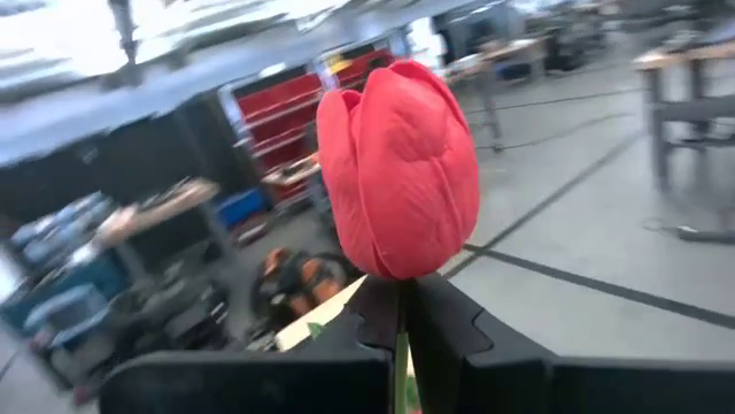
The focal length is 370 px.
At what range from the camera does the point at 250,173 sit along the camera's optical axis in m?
4.412

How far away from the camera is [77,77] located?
369.4 cm

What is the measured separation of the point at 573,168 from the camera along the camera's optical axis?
3.157m

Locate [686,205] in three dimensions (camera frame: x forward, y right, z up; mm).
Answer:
(2188, 1876, 27)

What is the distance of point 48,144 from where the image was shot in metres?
3.882

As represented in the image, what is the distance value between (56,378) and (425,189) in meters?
3.078

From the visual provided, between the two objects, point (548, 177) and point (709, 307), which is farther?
point (548, 177)

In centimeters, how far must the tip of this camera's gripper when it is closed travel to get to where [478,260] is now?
248.0

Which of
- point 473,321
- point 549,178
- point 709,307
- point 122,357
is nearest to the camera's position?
point 473,321

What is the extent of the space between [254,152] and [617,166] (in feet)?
11.628

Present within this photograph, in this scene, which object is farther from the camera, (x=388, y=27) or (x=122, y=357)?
(x=388, y=27)

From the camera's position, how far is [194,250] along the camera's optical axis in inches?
114.32

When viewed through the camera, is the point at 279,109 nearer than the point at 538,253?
No

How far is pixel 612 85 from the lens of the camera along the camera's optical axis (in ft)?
15.273

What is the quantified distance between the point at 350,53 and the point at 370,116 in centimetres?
506.3

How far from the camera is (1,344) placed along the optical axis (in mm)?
3692

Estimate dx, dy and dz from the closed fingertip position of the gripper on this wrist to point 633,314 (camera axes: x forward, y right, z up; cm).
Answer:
(154.7, 117.2, -45.1)

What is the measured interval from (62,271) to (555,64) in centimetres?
627.4

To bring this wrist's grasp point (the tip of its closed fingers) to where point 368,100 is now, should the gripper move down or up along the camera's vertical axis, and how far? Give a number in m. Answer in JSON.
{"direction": "up", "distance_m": 0.043}

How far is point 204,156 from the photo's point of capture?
4.230 m

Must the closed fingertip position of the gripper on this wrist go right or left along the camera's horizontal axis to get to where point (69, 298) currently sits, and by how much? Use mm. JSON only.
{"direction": "left", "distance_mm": 1743}

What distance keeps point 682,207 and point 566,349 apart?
1.294 metres

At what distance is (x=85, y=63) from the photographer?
3633 mm

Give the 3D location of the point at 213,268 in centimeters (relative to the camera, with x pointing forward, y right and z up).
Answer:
(305.2, -128.9, -48.2)

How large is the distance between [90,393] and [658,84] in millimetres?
3970

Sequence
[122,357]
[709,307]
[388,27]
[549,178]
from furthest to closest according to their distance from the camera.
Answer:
[388,27], [549,178], [122,357], [709,307]

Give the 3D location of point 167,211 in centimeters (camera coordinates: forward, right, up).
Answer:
(240.2, -131.5, -0.8)
